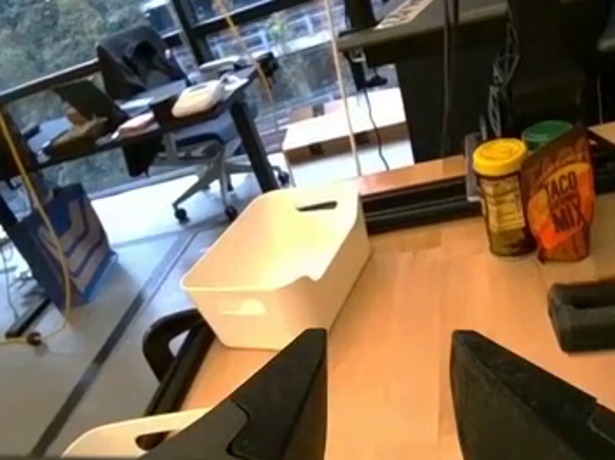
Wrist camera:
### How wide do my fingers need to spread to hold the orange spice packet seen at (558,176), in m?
It's about 0.06 m across.

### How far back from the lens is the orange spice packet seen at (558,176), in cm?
The orange spice packet seen at (558,176) sits about 49 cm away.

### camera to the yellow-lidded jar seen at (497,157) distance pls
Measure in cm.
Close to 51 cm.

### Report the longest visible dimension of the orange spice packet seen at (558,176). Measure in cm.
around 11 cm

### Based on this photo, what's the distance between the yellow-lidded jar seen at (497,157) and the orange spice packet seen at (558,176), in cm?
That's roughly 5 cm.

